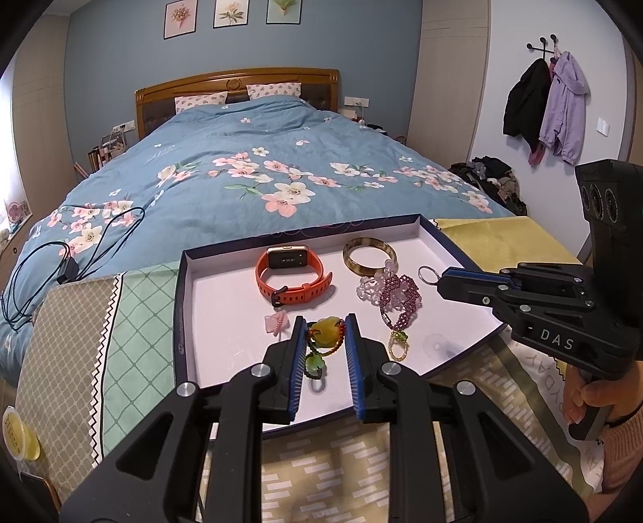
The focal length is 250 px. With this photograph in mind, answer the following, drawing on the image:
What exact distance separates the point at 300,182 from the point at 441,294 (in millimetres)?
505

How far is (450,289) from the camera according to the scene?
158 millimetres

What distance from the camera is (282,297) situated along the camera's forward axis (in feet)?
0.707

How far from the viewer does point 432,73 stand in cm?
172.3

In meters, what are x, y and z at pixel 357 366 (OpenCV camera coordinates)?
(0.012, 0.039, 0.083)

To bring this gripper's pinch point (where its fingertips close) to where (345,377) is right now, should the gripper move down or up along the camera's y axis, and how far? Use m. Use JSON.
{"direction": "down", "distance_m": 0.055}

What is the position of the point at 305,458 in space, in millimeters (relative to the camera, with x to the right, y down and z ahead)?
(-12, 131, 123)

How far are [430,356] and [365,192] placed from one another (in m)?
0.490

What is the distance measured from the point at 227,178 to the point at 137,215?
0.294 meters

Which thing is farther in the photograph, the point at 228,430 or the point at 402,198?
the point at 402,198

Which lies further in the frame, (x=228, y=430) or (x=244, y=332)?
(x=244, y=332)

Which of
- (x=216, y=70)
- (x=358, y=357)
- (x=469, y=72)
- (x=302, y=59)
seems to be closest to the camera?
(x=358, y=357)

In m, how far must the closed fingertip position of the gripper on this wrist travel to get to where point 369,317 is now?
0.100

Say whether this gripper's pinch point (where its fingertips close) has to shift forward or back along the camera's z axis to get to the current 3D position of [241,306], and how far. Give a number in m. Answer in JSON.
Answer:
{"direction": "forward", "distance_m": 0.086}

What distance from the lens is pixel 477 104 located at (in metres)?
1.404

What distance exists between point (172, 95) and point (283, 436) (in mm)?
2306

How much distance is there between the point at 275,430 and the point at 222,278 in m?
0.168

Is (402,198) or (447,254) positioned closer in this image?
(447,254)

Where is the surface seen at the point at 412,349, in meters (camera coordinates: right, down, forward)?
(0.076, 0.078, 0.194)

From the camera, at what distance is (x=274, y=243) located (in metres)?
0.262

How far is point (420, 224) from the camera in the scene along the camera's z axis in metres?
0.321

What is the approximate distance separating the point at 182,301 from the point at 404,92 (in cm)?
275.8

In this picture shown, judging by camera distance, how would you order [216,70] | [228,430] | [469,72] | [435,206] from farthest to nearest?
1. [216,70]
2. [469,72]
3. [435,206]
4. [228,430]

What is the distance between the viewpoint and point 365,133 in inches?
48.62

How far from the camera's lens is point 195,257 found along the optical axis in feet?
0.769

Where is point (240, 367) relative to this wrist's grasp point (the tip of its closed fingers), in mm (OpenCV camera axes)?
(-64, 49, 41)

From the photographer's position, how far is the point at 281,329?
0.661 ft
